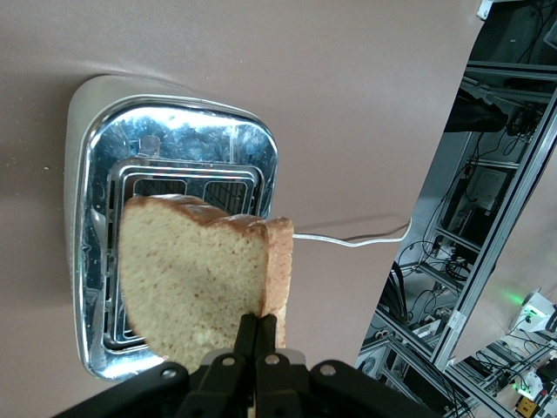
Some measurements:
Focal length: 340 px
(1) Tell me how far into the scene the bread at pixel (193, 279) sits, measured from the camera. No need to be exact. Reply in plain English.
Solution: The camera sees the bread at pixel (193, 279) at a depth of 7 inches.
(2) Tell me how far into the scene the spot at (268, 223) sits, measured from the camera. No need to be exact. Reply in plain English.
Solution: The camera sees the spot at (268, 223) at a depth of 6 inches.
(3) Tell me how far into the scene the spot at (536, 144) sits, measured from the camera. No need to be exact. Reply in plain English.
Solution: The camera sees the spot at (536, 144) at a depth of 44 inches.
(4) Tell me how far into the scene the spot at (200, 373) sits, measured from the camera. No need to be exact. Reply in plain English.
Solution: The camera sees the spot at (200, 373) at a depth of 5 inches.
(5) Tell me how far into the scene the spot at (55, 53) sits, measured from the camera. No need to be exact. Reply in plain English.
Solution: The camera sees the spot at (55, 53) at a depth of 13 inches.
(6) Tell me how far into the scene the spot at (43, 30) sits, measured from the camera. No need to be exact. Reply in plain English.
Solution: The camera sees the spot at (43, 30) at a depth of 12 inches.
